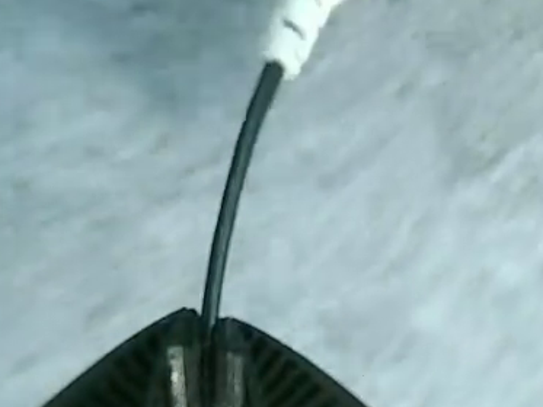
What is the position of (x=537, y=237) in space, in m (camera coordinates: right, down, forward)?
(0.078, 0.010, 0.198)

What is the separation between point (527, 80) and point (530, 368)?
0.093 m

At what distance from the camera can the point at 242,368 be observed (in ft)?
0.391

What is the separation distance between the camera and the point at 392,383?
0.214 metres

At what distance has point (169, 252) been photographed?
0.629 ft

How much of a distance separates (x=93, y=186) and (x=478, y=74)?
10.8cm

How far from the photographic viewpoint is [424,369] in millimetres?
213

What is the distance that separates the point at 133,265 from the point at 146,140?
0.039m

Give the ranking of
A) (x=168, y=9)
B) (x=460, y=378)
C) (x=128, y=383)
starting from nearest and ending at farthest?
1. (x=128, y=383)
2. (x=168, y=9)
3. (x=460, y=378)

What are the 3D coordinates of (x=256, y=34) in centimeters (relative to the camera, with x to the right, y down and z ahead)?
(-0.4, -4.4, 17.0)

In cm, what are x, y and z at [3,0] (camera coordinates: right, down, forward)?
(-6.7, -5.1, 16.3)

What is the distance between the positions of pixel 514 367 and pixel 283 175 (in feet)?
0.326

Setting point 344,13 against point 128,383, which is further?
point 344,13

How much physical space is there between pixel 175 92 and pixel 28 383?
0.105 meters

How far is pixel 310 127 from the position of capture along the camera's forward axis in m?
0.181

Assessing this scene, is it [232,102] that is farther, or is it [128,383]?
[232,102]

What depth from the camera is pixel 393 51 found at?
175 millimetres

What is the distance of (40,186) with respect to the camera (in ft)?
0.595

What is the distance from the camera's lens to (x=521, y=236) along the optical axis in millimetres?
197

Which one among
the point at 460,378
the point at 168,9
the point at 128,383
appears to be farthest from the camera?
the point at 460,378

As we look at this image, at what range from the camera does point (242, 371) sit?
0.391 feet

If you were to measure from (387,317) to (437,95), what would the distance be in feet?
0.228
